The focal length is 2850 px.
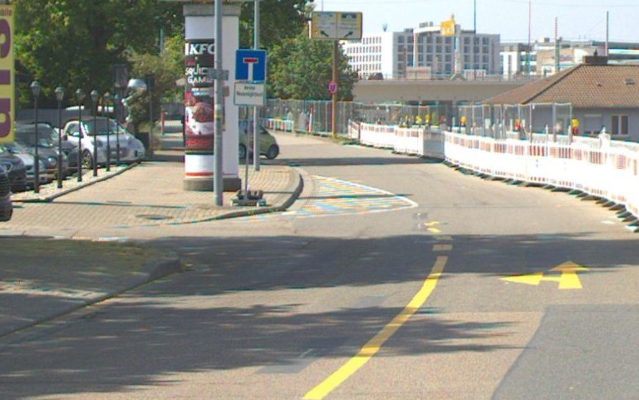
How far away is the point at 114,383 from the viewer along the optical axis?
1791cm

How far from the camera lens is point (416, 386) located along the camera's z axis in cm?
1716

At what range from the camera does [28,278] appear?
2891 centimetres

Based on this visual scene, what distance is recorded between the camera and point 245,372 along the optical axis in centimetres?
1846

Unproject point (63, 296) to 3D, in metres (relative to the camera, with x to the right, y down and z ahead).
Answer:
(-2.43, 0.91, 27.05)

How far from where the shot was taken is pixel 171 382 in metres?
17.9

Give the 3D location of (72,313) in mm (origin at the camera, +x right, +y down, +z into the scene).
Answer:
(-2151, 978, 24893)

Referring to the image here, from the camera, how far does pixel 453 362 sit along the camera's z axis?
18.8 metres

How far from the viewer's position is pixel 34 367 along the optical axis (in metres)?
19.5

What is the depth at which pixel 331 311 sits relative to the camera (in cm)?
2513

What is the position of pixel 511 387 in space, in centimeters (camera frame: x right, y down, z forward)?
(115, 111, 1706)

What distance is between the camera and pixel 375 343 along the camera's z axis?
67.3 feet
